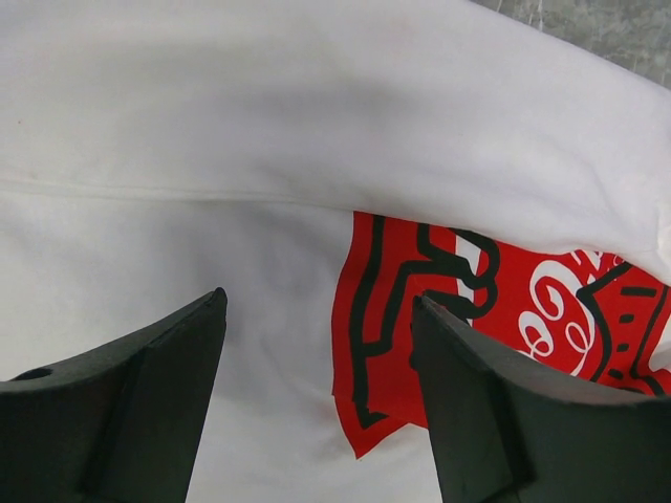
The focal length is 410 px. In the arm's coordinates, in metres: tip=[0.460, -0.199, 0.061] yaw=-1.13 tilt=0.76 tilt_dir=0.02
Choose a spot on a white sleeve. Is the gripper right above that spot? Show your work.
White sleeve: at (427, 110)
Where the gripper would land: (287, 274)
Offset right in the image ~ 0.068 m
Offset up in the image ~ 0.075 m
Image right, in the arm's axes = (cos(yaw), sin(yaw)) = (cos(-1.13), sin(-1.13)) = (0.427, -0.904)
Image up, in the arm's axes = (-sin(yaw), cos(yaw)) = (0.904, 0.427)
Move = offset right * image right + offset up * image up = 0.068 * (0.427, -0.904) + 0.075 * (0.904, 0.427) = (0.097, -0.029) m
Target = tip + move = (0.460, -0.199) + (0.097, -0.029) = (0.557, -0.228) m
Distance to move = sqrt(0.097**2 + (-0.029)**2) = 0.101 m
Lined up (within 0.02 m)? 0.101 >= 0.02, so no
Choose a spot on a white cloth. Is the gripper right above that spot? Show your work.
White cloth: at (166, 126)
Where the gripper would land: (287, 274)
Offset right in the image ~ -0.048 m
Offset up in the image ~ 0.064 m
Image right, in the arm's axes = (cos(yaw), sin(yaw)) = (cos(-1.13), sin(-1.13)) = (0.427, -0.904)
Image up, in the arm's axes = (-sin(yaw), cos(yaw)) = (0.904, 0.427)
Move = offset right * image right + offset up * image up = -0.048 * (0.427, -0.904) + 0.064 * (0.904, 0.427) = (0.037, 0.071) m
Target = tip + move = (0.460, -0.199) + (0.037, 0.071) = (0.497, -0.128) m
Distance to move = sqrt(0.037**2 + 0.071**2) = 0.080 m
Lined up (within 0.02 m)? 0.080 >= 0.02, so no
